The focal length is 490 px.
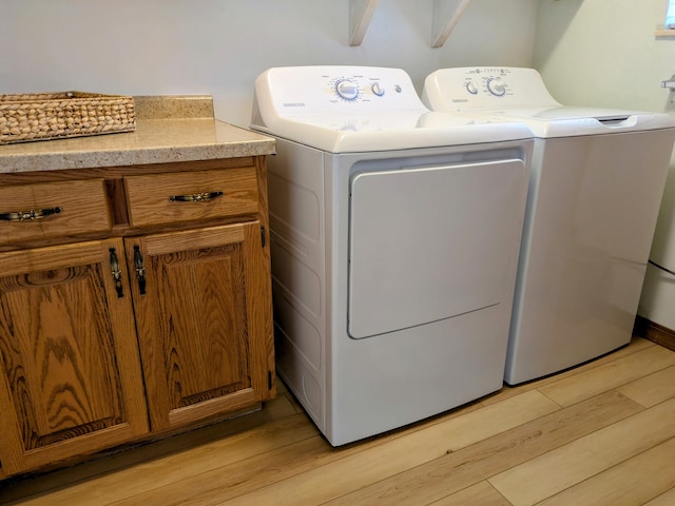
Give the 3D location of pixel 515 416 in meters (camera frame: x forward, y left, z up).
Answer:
(1.66, -0.60, -0.56)

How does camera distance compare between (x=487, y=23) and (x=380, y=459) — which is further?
(x=487, y=23)

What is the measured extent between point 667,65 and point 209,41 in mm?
1742

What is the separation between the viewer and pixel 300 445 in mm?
1523

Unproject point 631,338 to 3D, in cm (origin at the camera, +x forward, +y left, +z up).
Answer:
(214, -129, -38)

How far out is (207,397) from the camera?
1.45 m

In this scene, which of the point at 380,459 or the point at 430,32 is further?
the point at 430,32

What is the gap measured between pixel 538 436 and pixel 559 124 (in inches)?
39.0

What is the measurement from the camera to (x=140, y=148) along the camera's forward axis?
113 centimetres

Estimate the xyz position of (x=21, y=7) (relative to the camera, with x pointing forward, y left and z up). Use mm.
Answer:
(1477, 956, 742)

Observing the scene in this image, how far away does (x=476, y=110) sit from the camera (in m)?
1.98

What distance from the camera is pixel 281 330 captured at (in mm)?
1812

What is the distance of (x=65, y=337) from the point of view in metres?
1.20

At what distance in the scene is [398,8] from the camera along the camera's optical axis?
81.7 inches

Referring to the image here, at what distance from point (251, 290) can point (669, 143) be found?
1.58 m

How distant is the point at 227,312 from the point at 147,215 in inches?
14.1

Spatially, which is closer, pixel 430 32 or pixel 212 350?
pixel 212 350

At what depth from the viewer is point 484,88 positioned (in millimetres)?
2066

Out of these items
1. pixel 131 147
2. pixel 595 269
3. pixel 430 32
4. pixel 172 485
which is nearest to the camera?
pixel 131 147

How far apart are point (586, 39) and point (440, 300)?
1.53 m

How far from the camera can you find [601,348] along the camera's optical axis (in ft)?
6.49

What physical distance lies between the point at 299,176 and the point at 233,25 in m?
0.74

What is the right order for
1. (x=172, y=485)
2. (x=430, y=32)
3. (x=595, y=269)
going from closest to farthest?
1. (x=172, y=485)
2. (x=595, y=269)
3. (x=430, y=32)
